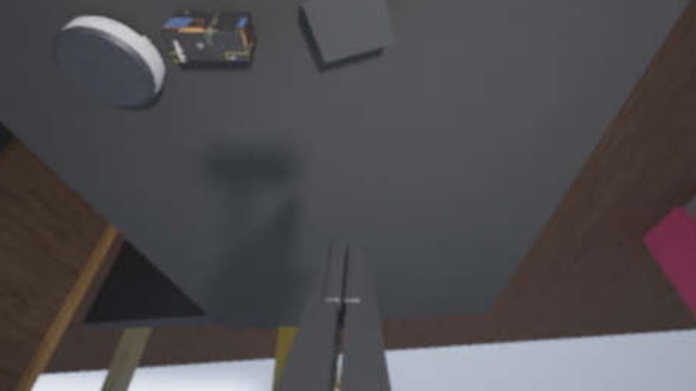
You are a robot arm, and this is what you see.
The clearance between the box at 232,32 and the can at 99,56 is 3.6 centimeters.
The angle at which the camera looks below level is 41 deg.
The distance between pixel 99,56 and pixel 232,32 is 13.6 centimeters.
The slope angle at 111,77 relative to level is 0 deg.
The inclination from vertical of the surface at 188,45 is 90 deg.
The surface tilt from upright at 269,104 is 90 deg.
